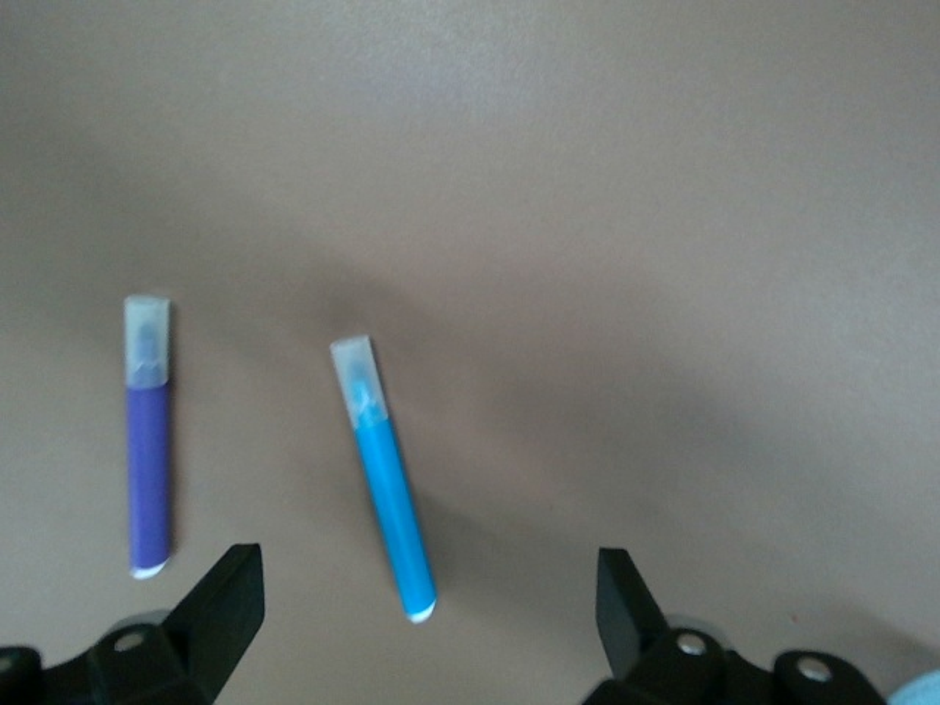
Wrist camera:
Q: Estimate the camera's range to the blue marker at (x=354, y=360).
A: 228 mm
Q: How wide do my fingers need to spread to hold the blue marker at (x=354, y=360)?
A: 15 mm
